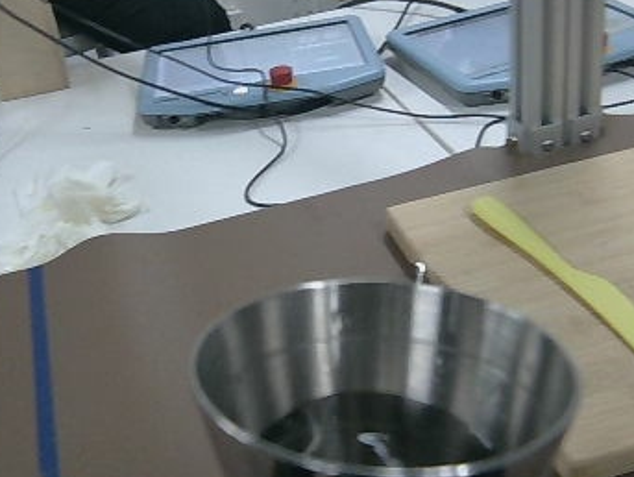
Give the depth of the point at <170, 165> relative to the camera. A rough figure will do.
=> The camera is 89 cm from the point at <170, 165>.
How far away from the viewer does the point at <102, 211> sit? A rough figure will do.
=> The point at <102, 211> sits about 79 cm away.
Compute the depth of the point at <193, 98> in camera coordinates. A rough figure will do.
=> Roughly 98 cm.
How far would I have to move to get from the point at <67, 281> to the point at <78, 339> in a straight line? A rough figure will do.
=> I'd say 6 cm.
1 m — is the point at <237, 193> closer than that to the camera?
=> Yes.
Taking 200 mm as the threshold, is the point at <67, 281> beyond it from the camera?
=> Yes.
